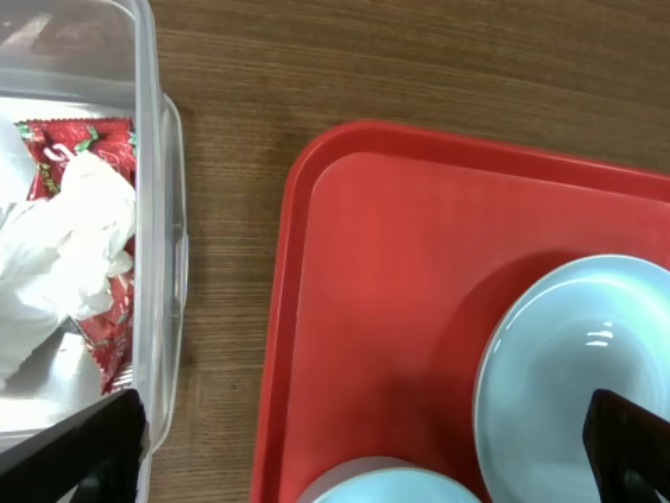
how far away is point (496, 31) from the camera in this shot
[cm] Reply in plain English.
Seen from the camera, point (496, 31) lies at a depth of 28.3 centimetres.

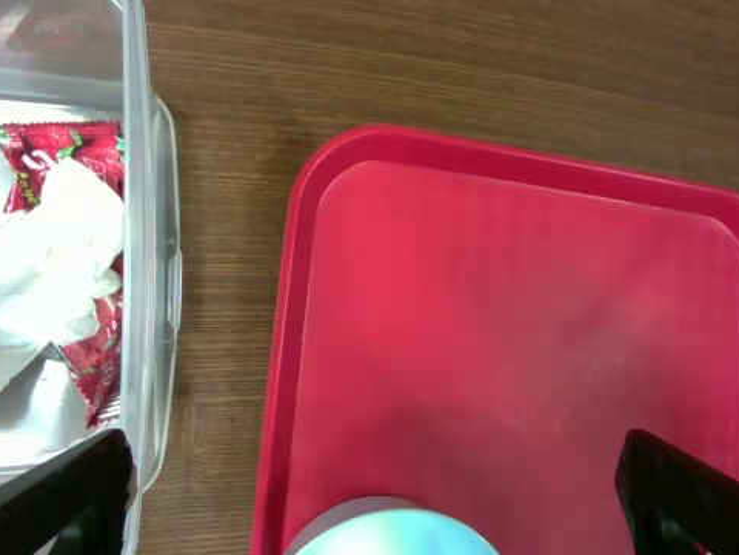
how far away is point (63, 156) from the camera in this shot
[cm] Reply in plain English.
Seen from the camera, point (63, 156) lies at a depth of 20.6 centimetres.

